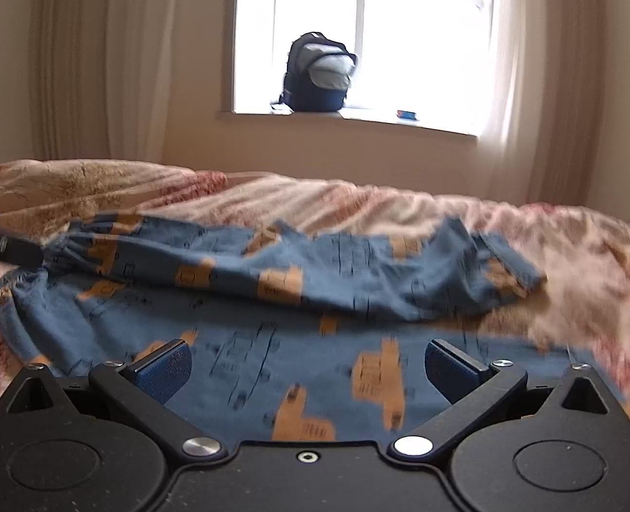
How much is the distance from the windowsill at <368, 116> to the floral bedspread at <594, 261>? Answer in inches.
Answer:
59.1
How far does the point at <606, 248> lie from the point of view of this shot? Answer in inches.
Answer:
17.5
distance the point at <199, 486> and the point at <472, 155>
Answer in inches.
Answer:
72.3
